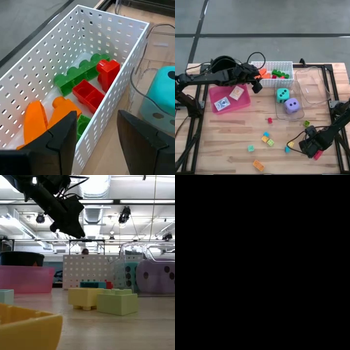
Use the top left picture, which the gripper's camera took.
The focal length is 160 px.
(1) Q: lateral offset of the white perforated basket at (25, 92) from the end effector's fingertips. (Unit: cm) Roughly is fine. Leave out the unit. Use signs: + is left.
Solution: +11
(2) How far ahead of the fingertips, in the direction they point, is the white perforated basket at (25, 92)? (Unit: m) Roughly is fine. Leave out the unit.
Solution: 0.15
